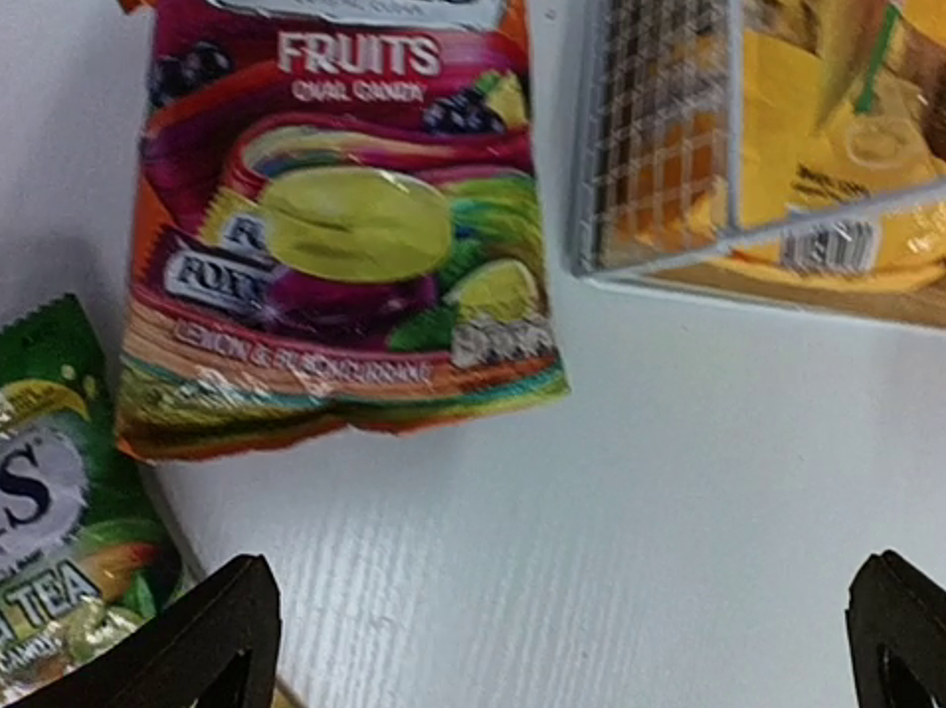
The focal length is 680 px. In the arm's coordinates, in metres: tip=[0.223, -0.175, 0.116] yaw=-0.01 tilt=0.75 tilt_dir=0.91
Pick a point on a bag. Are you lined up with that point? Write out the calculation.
Bag: pixel (337, 228)
Going straight down, the gripper lands at: (379, 474)
Gap right in the image ~ -0.019 m
Gap up in the image ~ 0.070 m
Image right, in the arm's axes = (cos(yaw), sin(yaw)) = (cos(-0.01), sin(-0.01)) = (1.000, -0.010)
Image up, in the arm's axes = (-sin(yaw), cos(yaw)) = (0.010, 1.000)
Move = gap right * image right + gap up * image up = -0.019 * (1.000, -0.010) + 0.070 * (0.010, 1.000) = (-0.018, 0.070) m
Goal = tip + move = (0.223, -0.175) + (-0.018, 0.070) = (0.205, -0.105) m
Length of the move = sqrt((-0.018)**2 + 0.070**2) = 0.072 m
Lined up (within 0.02 m)? 0.072 >= 0.02, so no
